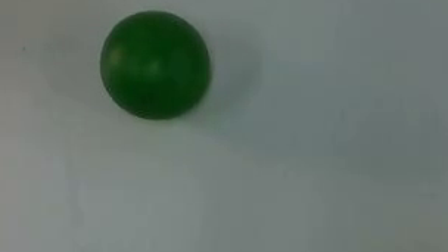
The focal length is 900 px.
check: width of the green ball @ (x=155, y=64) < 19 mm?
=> no
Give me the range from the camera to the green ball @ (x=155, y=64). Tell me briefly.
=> The green ball @ (x=155, y=64) sits 35.7 cm from the camera.
